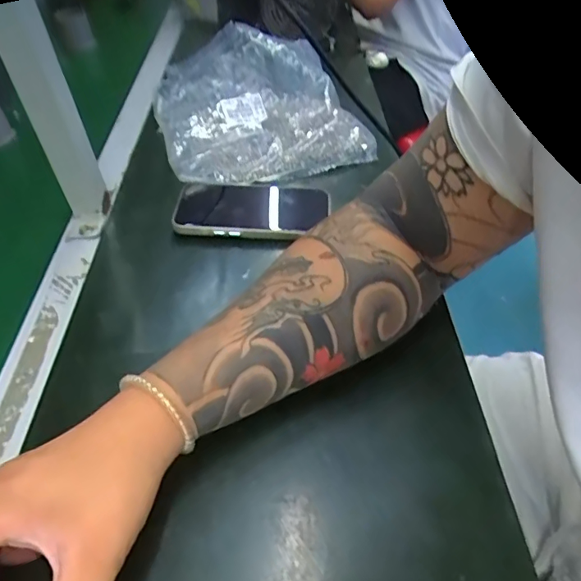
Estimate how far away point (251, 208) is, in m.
0.479
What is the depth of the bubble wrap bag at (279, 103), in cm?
57.9
